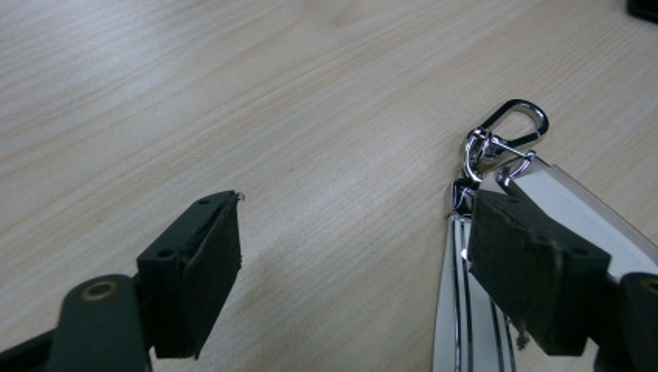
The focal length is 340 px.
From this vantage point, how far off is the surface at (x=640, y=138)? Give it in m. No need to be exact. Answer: ~0.15m
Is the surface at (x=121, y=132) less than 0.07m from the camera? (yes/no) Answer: no
